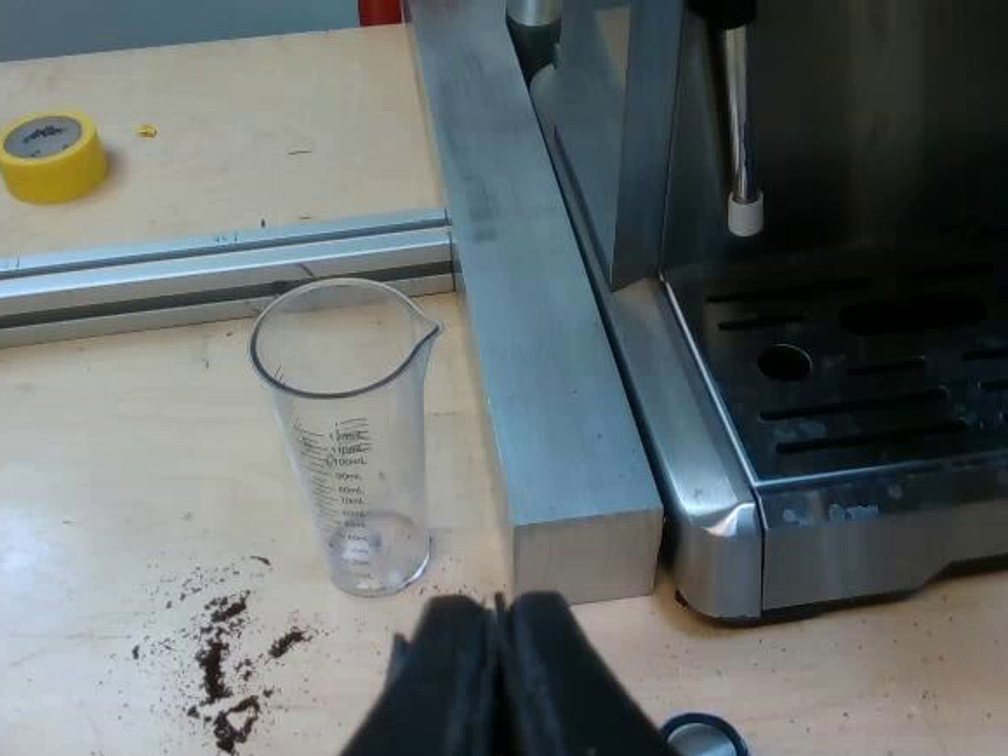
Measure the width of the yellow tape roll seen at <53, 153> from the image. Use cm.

5.3 cm

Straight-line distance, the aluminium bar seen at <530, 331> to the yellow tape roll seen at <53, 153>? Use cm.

30.2 cm

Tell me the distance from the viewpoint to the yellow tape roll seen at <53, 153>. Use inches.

21.9 in

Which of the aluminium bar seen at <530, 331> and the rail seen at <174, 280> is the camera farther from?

the rail

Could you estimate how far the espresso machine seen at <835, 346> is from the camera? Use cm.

38.6 cm

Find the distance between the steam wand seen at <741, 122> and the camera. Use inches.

14.4 in

